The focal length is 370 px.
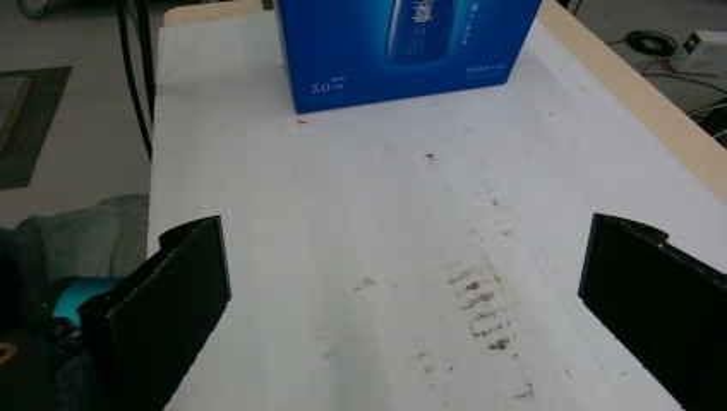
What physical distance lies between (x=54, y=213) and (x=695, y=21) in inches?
116.40

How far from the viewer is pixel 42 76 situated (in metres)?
1.395

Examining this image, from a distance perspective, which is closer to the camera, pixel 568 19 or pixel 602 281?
pixel 602 281

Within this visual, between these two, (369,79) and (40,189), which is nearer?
(369,79)

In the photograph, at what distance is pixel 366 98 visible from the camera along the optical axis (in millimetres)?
397

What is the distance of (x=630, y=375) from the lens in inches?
10.00

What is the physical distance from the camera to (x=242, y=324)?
0.266 meters

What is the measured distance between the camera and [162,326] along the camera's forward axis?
0.069 metres

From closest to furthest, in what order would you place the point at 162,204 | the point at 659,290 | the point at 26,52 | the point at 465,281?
the point at 659,290, the point at 465,281, the point at 162,204, the point at 26,52

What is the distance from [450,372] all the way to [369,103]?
0.276m

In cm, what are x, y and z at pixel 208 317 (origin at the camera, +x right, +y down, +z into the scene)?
(-3.6, 2.6, 8.6)

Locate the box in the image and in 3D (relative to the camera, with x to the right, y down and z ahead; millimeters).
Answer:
[403, 52], at (39, -148, 361)

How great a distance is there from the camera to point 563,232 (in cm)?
31.9

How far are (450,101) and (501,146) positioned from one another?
3.13 inches

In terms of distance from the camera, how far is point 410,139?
0.376 metres

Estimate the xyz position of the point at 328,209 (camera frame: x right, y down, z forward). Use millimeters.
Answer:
(-30, 4, 325)

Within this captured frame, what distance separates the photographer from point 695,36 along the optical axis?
1581mm

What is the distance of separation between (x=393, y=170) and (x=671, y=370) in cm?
29.2
